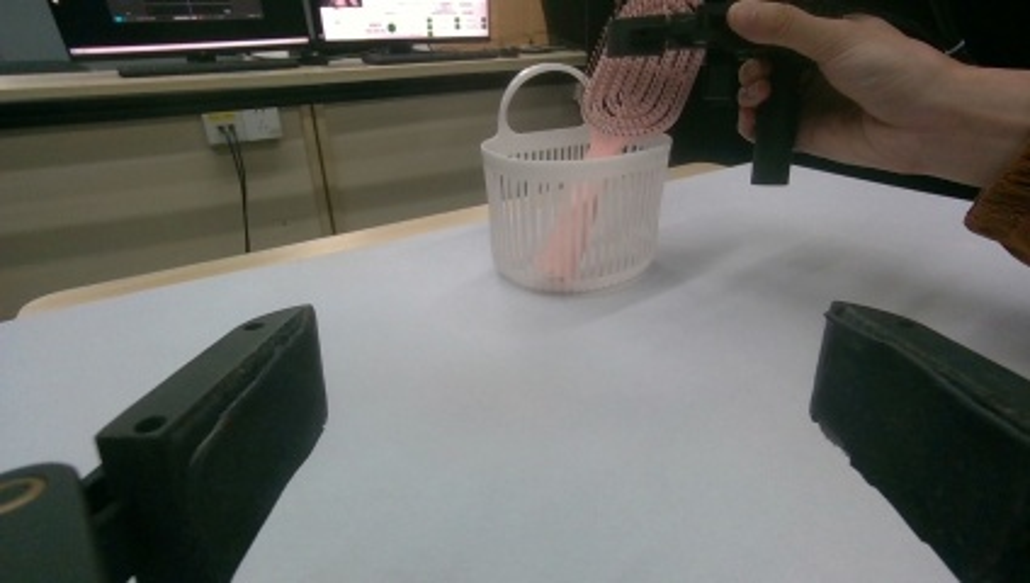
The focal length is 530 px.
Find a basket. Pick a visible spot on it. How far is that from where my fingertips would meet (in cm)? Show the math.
Where the fingertips would meet: at (561, 326), depth: about 11.4 cm
Basket: at (574, 207), depth: about 32.7 cm
Forward = object depth - fingertip depth = 32.7 - 11.4 = 21.3 cm
Right of the fingertips: about 2.6 cm
Down from the fingertips: about -5.9 cm
Straight-line distance = sqrt(forward^2 + right^2 + down^2) = sqrt(21.3^2 + 2.6^2 + (-5.9)^2) = 22.3 cm
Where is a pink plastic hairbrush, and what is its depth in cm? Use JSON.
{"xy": [637, 88], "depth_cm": 33.3}
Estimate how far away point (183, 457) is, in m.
0.06
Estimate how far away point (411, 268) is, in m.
0.40
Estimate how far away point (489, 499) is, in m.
0.21
